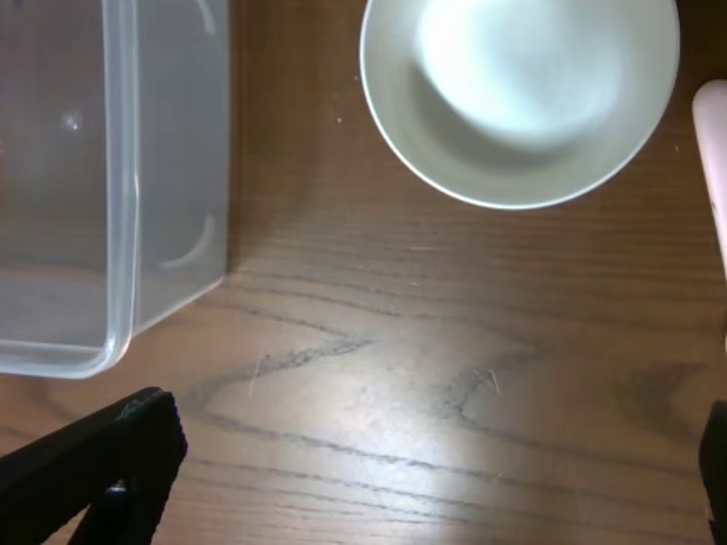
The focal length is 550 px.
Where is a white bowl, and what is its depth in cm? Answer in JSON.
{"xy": [517, 54], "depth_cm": 24.7}
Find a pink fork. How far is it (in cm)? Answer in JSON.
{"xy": [719, 115], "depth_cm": 23.5}
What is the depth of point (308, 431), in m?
0.287
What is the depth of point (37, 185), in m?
0.284
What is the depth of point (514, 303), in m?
0.265
